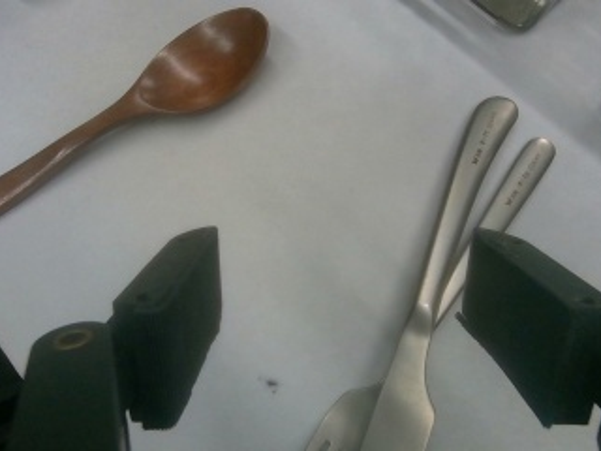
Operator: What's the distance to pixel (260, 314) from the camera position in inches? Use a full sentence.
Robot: The camera depth at pixel (260, 314) is 6.7 inches.
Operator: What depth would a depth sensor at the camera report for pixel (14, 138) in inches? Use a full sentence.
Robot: From the lens, pixel (14, 138) is about 7.7 inches away.
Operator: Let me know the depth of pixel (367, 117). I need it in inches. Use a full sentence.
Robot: Relative to the camera, pixel (367, 117) sits at a depth of 7.4 inches.
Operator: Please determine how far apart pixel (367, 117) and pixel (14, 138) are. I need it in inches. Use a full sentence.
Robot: The straight-line distance between pixel (367, 117) and pixel (14, 138) is 6.6 inches.
